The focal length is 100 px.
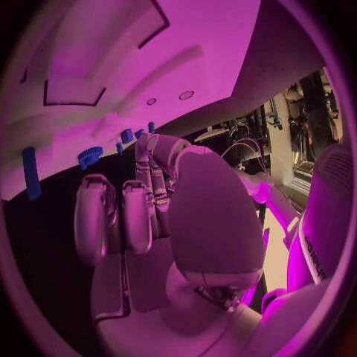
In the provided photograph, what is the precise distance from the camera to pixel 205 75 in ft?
0.303

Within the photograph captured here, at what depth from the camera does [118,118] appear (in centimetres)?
11.5

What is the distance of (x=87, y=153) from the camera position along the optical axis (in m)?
0.155

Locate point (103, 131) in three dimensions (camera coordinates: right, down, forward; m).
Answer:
(-0.115, -0.058, 0.128)

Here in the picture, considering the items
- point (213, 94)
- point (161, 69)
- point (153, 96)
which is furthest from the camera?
point (213, 94)

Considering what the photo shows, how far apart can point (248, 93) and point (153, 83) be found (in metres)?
0.241

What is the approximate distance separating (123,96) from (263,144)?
2.261 feet

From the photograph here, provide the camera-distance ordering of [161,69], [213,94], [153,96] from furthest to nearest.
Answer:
[213,94] → [153,96] → [161,69]

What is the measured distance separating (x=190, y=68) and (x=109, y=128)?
0.429ft

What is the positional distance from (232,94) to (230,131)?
48.88 inches

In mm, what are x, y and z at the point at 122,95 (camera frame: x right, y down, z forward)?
(-55, -67, 80)

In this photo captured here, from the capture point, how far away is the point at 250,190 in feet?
1.235

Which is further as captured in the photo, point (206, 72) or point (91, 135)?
point (91, 135)

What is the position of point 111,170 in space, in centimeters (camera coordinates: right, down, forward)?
(-23.4, -2.1, 32.1)

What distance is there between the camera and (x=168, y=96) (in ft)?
0.373

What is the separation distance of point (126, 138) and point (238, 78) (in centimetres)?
20.8

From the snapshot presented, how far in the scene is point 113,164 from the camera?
327mm

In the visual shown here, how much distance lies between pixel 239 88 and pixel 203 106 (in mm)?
87

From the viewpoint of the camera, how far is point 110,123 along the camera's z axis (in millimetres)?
115

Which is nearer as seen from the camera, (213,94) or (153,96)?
(153,96)

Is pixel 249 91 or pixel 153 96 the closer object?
pixel 153 96

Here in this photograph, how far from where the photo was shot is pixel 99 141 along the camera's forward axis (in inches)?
6.03

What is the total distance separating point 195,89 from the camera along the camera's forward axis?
118 millimetres
